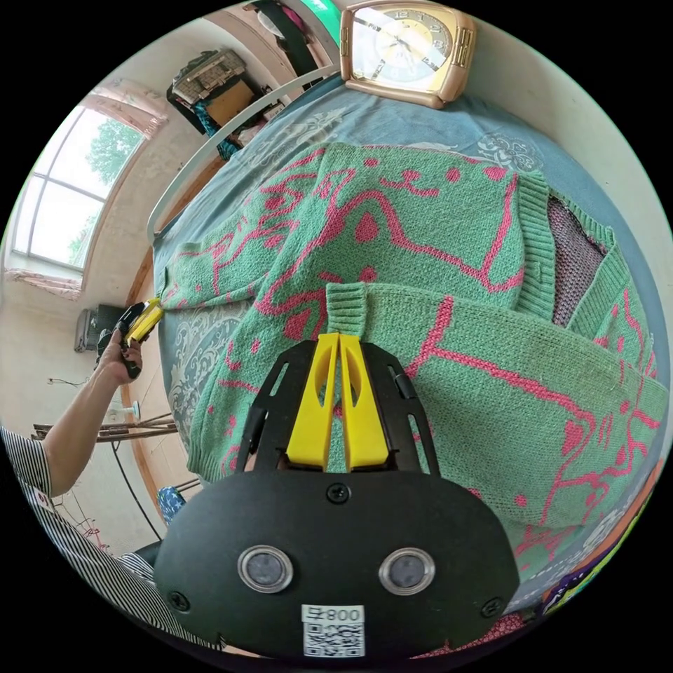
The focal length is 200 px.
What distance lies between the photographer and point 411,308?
0.568ft

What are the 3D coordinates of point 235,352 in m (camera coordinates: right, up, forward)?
(-0.145, -0.015, 0.252)

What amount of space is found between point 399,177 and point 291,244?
0.556ft

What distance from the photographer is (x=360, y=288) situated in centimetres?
19.1

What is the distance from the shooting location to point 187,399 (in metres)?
0.342

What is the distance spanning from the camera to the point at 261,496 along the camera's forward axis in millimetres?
42

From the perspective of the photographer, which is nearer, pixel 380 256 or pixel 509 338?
pixel 509 338

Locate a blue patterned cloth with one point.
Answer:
(392,130)

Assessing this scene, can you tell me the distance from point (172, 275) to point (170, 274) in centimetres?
2.1

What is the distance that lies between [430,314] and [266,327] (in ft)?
0.615

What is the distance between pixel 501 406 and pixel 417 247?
17.6 centimetres

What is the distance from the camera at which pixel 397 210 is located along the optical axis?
0.198 meters

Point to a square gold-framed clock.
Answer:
(403, 45)

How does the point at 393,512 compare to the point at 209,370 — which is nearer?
the point at 393,512

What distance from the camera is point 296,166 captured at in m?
0.243

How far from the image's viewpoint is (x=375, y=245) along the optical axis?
201 mm

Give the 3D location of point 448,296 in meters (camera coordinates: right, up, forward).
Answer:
(0.099, 0.041, 0.160)

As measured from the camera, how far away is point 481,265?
156mm

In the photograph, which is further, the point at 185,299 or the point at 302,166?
the point at 185,299
